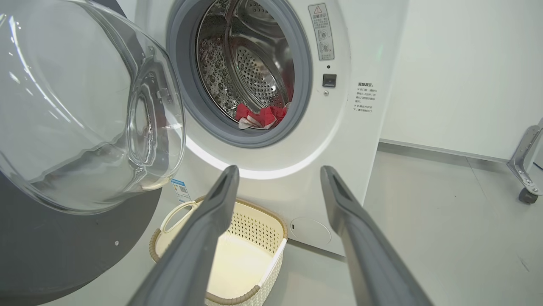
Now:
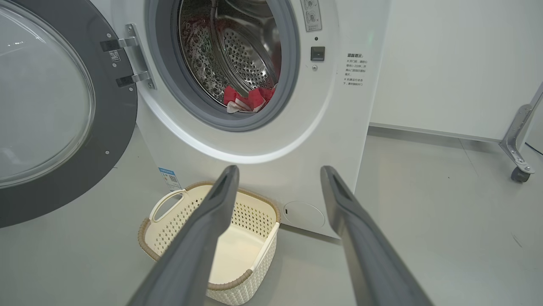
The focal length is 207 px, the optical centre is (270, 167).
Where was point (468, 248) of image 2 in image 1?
[475, 270]
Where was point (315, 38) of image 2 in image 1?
[328, 66]
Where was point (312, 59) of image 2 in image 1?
[324, 85]
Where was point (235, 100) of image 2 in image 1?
[247, 117]
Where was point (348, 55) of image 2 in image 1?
[359, 84]
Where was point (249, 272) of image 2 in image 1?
[257, 288]
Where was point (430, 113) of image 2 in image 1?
[438, 131]
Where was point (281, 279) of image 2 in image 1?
[286, 294]
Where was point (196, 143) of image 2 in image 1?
[208, 157]
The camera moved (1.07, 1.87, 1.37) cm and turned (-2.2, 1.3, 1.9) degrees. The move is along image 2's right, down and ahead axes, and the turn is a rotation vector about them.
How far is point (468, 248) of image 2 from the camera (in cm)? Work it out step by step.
In image 1: (475, 270)
Lens distortion: too large to triangulate
Depth ≈ 51.2 cm
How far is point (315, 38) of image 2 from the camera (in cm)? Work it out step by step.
In image 1: (328, 66)
Lens distortion: small
With the camera's turn undone = (328, 66) rotated by (2.2, -1.3, -1.9) degrees = (321, 55)
Disparity in y = 55 − 38 = 17 px
Pixels from centre = 55 − 167 = -112 px
Depth = (focal length × move down − pixels from centre × move ahead) / disparity = (207 × 1.87 − (-112) × 1.37) / 17 = (387.09 − (-153.44)) / 17 = 540.53 / 17 = 31.8 cm
